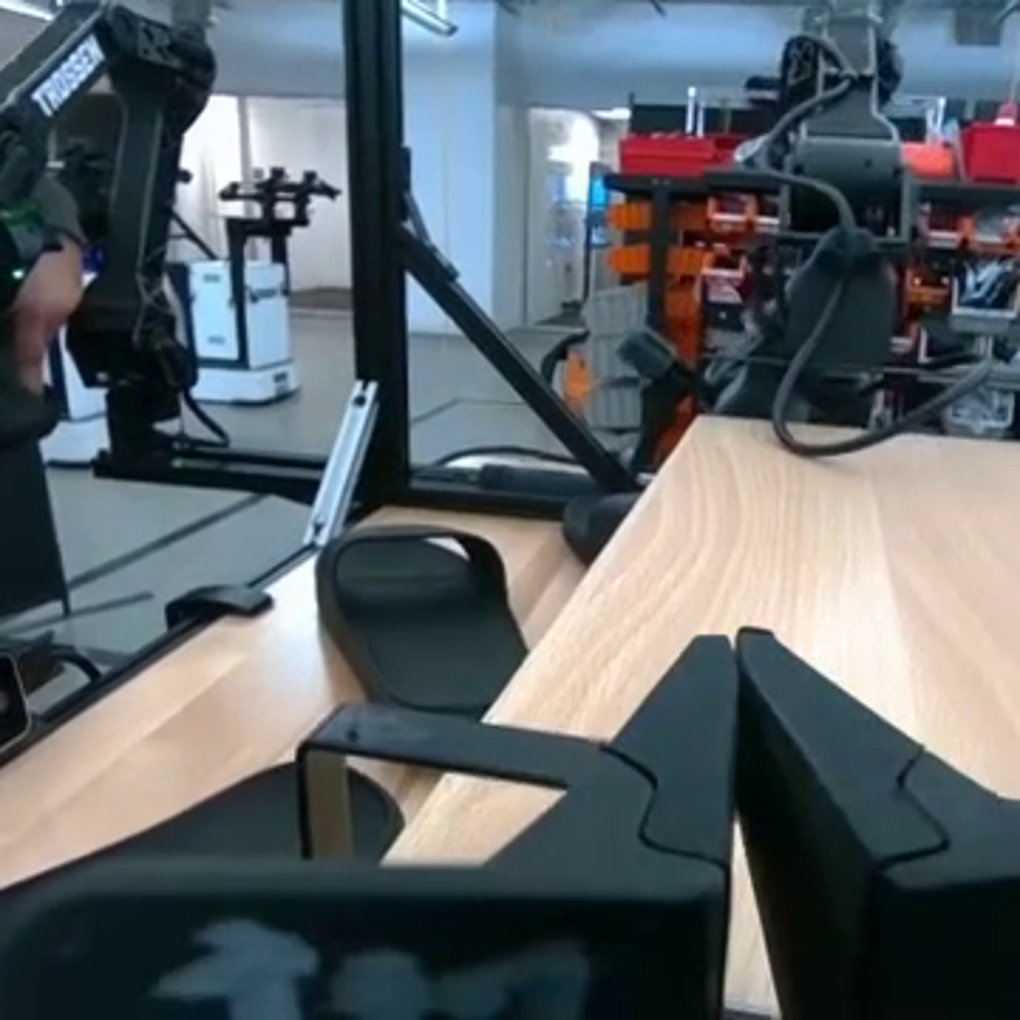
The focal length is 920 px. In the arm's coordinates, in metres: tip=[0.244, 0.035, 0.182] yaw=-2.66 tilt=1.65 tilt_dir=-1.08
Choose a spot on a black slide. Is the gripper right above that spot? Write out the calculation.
Black slide: at (417, 619)
Going straight down, the gripper lands: below the image
Gap right in the image ~ -0.133 m
Gap up in the image ~ 0.387 m
Image right, in the arm's axes = (cos(yaw), sin(yaw)) = (cos(-2.66), sin(-2.66)) = (-0.886, -0.463)
Image up, in the arm's axes = (-sin(yaw), cos(yaw)) = (0.463, -0.886)
Move = gap right * image right + gap up * image up = -0.133 * (-0.886, -0.463) + 0.387 * (0.463, -0.886) = (0.297, -0.281) m
New position = tip + move = (0.244, 0.035) + (0.297, -0.281) = (0.541, -0.246) m
Length of the move = sqrt(0.297**2 + (-0.281)**2) = 0.409 m
Lined up (within 0.02 m)? 0.409 >= 0.02, so no
